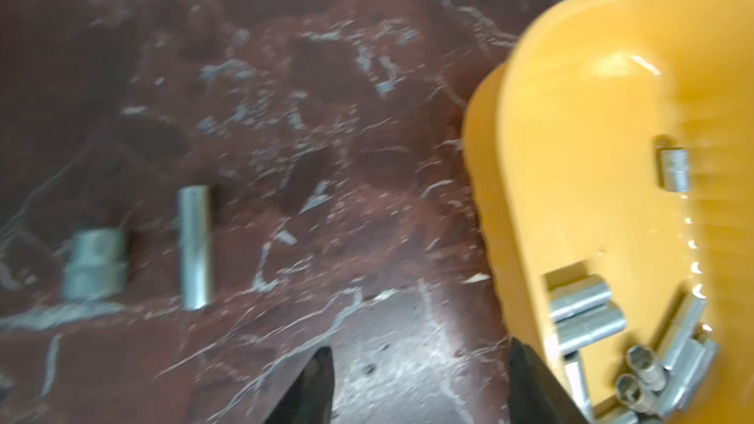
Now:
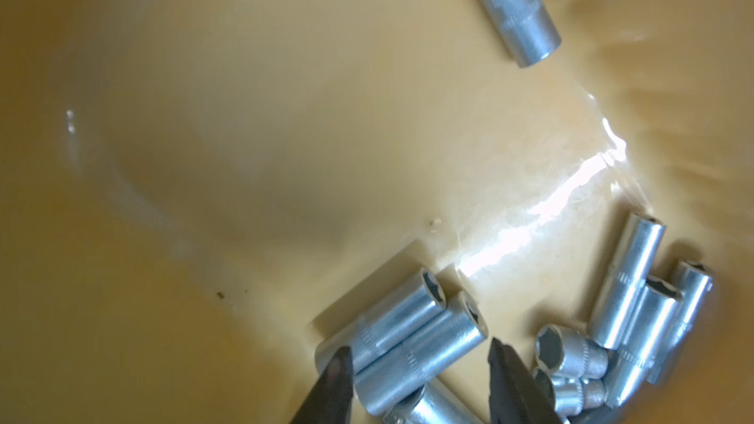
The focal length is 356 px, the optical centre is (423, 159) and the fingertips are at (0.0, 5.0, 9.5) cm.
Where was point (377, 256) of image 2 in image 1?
[574, 256]
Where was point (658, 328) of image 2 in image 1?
[692, 367]
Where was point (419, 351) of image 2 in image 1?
[591, 322]
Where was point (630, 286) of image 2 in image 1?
[684, 335]
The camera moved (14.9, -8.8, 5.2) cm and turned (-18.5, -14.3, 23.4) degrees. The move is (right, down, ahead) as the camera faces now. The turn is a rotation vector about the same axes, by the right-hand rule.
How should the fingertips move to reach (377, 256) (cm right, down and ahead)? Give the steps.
Match in image 1: (574, 256)
Lens distortion: small
With the camera's turn undone = (574, 256) rotated by (18.5, 14.3, -23.4) degrees = (698, 49)
Parallax in x = 698 - 377 = 321 px
Pixels from centre = 698 - 423 = 275 px
Depth = (focal length * move right - pixels from centre * move ahead) / parallax = (356 * 14.9 - 275 * 5.2) / 321 = (5304.4 - 1430) / 321 = 3874.4 / 321 = 12.1 cm
Right of the camera: about -1.6 cm
Down from the camera: about 3.1 cm
From the fingertips = (right, down, depth) - fingertips = (-1.6, 3.1, 12.1) - (0.0, 5.0, 9.5) = (-1.6, -1.9, 2.6) cm
Between the fingers? no
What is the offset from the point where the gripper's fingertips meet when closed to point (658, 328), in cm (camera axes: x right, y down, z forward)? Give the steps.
Match in image 1: (692, 367)
Lens distortion: small
With the camera's turn undone = (692, 367) rotated by (18.5, 14.3, -23.4) degrees = (885, 113)
Parallax in x = 885 - 658 = 227 px
Pixels from centre = 885 - 423 = 462 px
Depth = (focal length * move right - pixels from centre * move ahead) / parallax = (356 * 14.9 - 462 * 5.2) / 227 = (5304.4 - 2402.4) / 227 = 2902 / 227 = 12.8 cm
Right of the camera: about 8.4 cm
Down from the camera: about 5.7 cm
From the fingertips = (right, down, depth) - fingertips = (8.4, 5.7, 12.8) - (0.0, 5.0, 9.5) = (8.4, 0.7, 3.3) cm
Between the fingers? no
